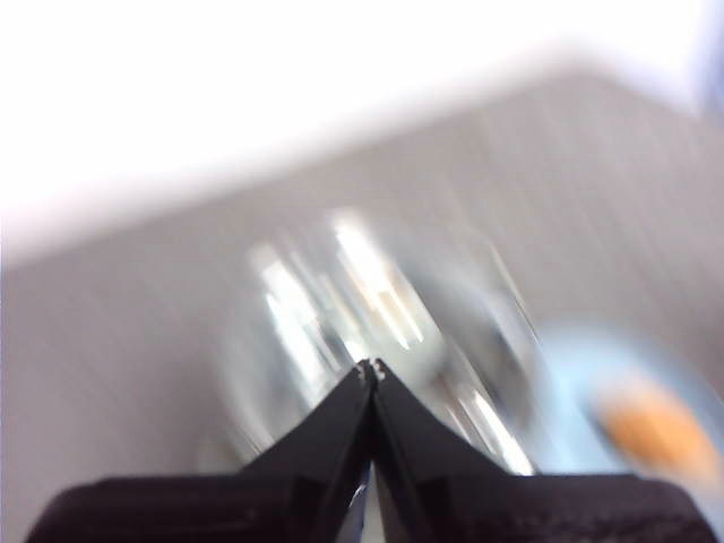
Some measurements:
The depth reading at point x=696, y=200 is 72.4 centimetres.
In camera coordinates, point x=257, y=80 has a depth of 77.3 centimetres.
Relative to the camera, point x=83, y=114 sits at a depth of 66.9 centimetres.
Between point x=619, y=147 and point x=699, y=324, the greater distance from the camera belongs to point x=619, y=147.
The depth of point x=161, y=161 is 77.0 centimetres.
